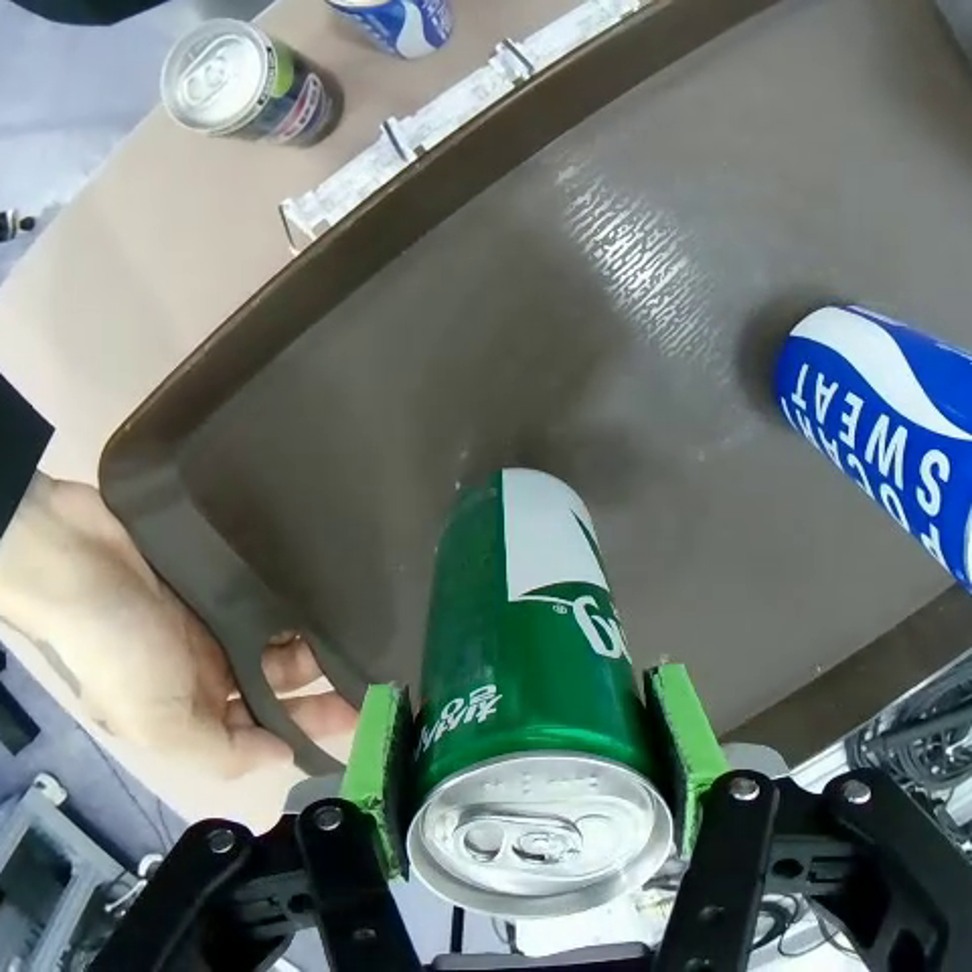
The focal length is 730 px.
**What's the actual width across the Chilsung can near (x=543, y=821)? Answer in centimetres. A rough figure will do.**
4

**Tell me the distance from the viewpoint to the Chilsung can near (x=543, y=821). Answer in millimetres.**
117

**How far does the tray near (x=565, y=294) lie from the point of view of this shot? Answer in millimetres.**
218

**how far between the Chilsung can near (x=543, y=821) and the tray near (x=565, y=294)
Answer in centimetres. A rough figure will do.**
15

